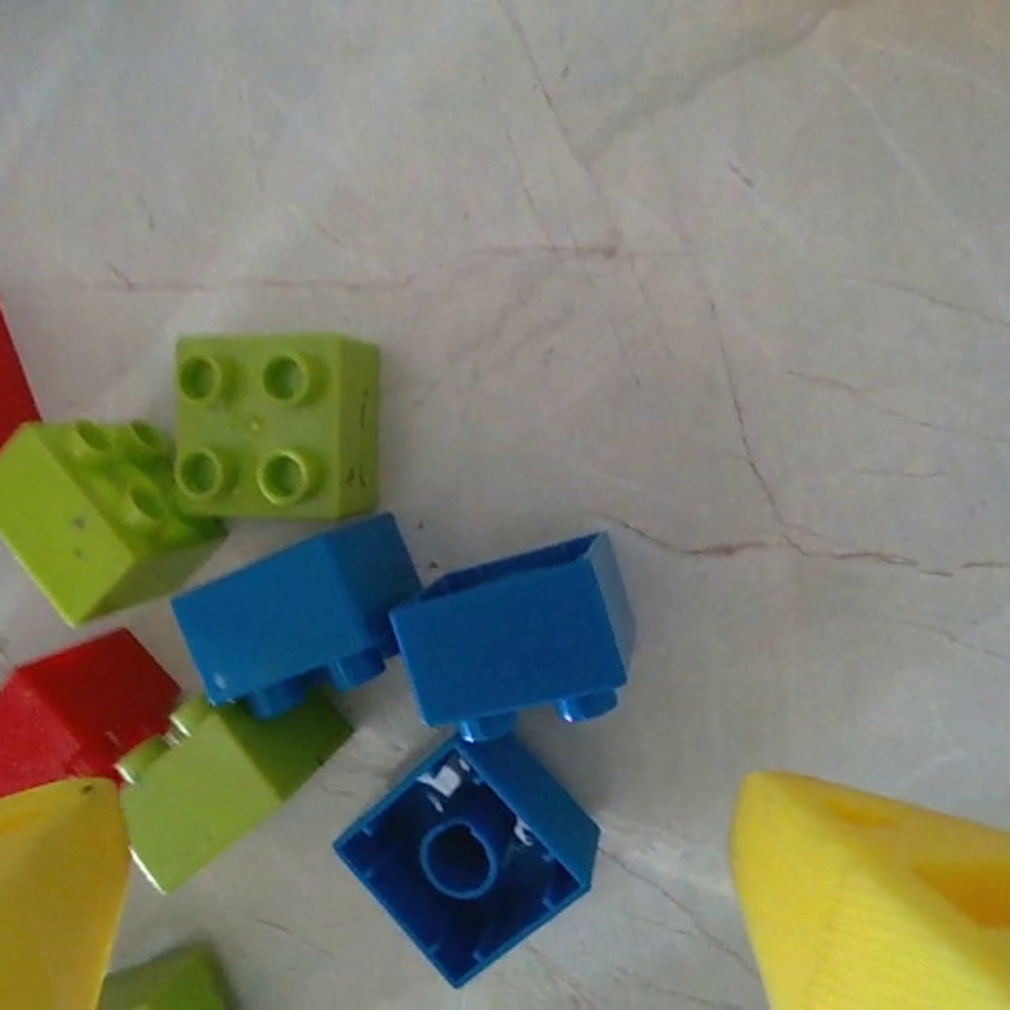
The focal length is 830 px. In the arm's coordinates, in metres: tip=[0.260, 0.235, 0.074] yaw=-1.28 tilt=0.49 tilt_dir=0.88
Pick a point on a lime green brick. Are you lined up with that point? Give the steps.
Lime green brick: pixel (205, 779)
Going straight down, the gripper lands at: (485, 732)
Gap right in the picture ≈ -0.048 m
Gap up in the picture ≈ -0.013 m
Picture right, in the arm's axes = (cos(yaw), sin(yaw)) = (cos(-1.28), sin(-1.28)) = (0.287, -0.958)
Picture up, in the arm's axes = (-sin(yaw), cos(yaw)) = (0.958, 0.287)
Move = gap right × picture right + gap up × picture up = -0.048 × (0.287, -0.958) + (-0.013) × (0.958, 0.287) = (-0.026, 0.042) m
Goal = tip + move = (0.260, 0.235) + (-0.026, 0.042) = (0.234, 0.277) m
Distance to move = √((-0.026)² + 0.042²) = 0.049 m
Lined up (within 0.02 m)? 0.049 ≥ 0.02, so no
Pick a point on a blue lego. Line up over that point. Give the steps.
Blue lego: pixel (476, 851)
Going straight down, the gripper lands at: (485, 732)
Gap right in the picture ≈ -0.005 m
Gap up in the picture ≈ -0.028 m
Picture right, in the arm's axes = (cos(yaw), sin(yaw)) = (cos(-1.28), sin(-1.28)) = (0.287, -0.958)
Picture up, in the arm's axes = (-sin(yaw), cos(yaw)) = (0.958, 0.287)
Move = gap right × picture right + gap up × picture up = -0.005 × (0.287, -0.958) + (-0.028) × (0.958, 0.287) = (-0.028, -0.003) m
Goal = tip + move = (0.260, 0.235) + (-0.028, -0.003) = (0.232, 0.232) m
Distance to move = √((-0.028)² + (-0.003)²) = 0.028 m
Lined up already (within 0.02 m)? 0.028 ≥ 0.02, so no
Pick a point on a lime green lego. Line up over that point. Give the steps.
Lime green lego: pixel (276, 432)
Going straight down, the gripper lands at: (485, 732)
Gap right in the picture ≈ -0.038 m
Gap up in the picture ≈ 0.045 m
Picture right, in the arm's axes = (cos(yaw), sin(yaw)) = (cos(-1.28), sin(-1.28)) = (0.287, -0.958)
Picture up, in the arm's axes = (-sin(yaw), cos(yaw)) = (0.958, 0.287)
Move = gap right × picture right + gap up × picture up = -0.038 × (0.287, -0.958) + 0.045 × (0.958, 0.287) = (0.032, 0.049) m
Goal = tip + move = (0.260, 0.235) + (0.032, 0.049) = (0.292, 0.284) m
Distance to move = √(0.032² + 0.049²) = 0.059 m
Lined up already (within 0.02 m)? 0.059 ≥ 0.02, so no
